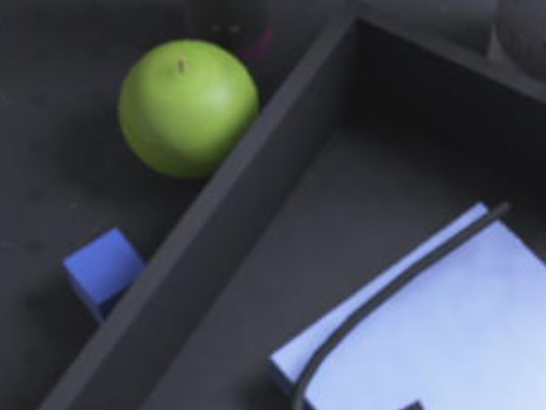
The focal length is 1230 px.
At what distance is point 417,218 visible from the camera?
0.62m

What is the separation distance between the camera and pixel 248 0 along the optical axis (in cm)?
63.5

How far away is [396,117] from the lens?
0.65 m

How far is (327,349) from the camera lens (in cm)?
54.4

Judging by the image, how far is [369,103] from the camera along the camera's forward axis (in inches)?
25.55

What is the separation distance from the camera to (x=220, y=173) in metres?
0.55
